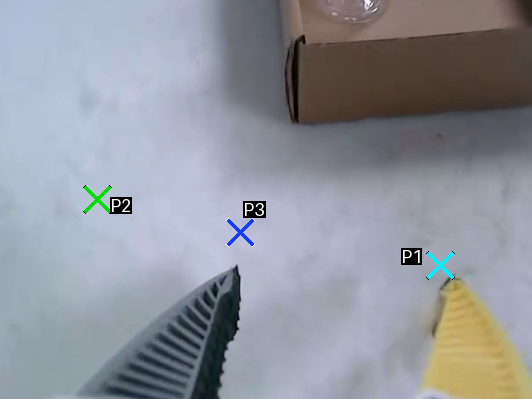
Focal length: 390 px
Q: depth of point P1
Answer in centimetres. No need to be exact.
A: 16 centimetres.
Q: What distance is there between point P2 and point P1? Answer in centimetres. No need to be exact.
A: 15 centimetres.
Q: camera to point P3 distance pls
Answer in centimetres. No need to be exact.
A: 17 centimetres.
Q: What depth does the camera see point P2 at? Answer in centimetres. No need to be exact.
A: 18 centimetres.
